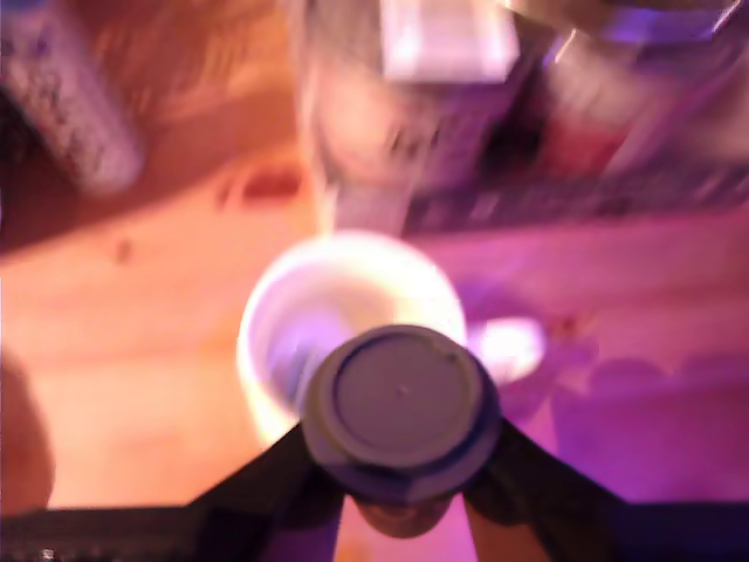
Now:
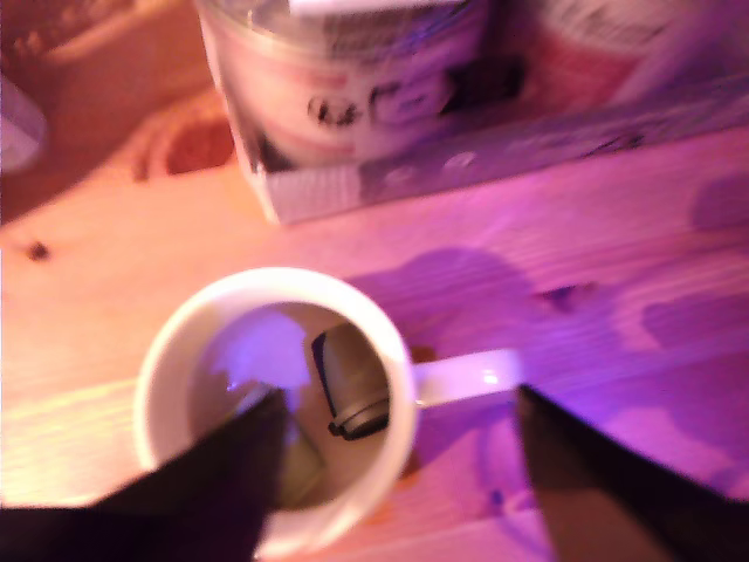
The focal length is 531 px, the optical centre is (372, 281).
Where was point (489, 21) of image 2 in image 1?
[521, 90]
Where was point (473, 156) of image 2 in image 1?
[498, 199]
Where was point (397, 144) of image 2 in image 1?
[440, 185]
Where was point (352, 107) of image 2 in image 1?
[418, 139]
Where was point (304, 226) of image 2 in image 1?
hidden
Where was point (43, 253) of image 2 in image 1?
[127, 253]
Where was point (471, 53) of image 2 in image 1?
[506, 110]
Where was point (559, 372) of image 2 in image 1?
[561, 390]
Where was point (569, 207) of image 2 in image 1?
[568, 259]
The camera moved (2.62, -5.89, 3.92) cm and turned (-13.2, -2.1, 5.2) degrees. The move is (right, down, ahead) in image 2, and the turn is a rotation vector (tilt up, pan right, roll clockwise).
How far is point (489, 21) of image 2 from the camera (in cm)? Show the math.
In image 1: (521, 90)
Lens distortion: small
With the camera's turn undone = (521, 90) rotated by (13.2, 2.1, -5.2) degrees = (536, -83)
Parallax in y = -83 - 21 = -104 px
Pixels from centre = -83 - 281 = -364 px
Depth = (focal length × move down - pixels from centre × move ahead) / parallax = (531 × (-5.89) - (-364) × 3.92) / (-104) = (-3127.59 - (-1426.88)) / (-104) = -1700.71 / (-104) = 16.4 cm
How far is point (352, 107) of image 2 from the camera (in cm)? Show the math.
In image 1: (418, 139)
Lens distortion: small
With the camera's turn undone = (418, 139) rotated by (13.2, 2.1, -5.2) degrees = (423, -9)
Parallax in y = -9 - 107 = -116 px
Pixels from centre = -9 - 281 = -290 px
Depth = (focal length × move down - pixels from centre × move ahead) / parallax = (531 × (-5.89) - (-290) × 3.92) / (-116) = (-3127.59 - (-1136.8)) / (-116) = -1990.79 / (-116) = 17.2 cm
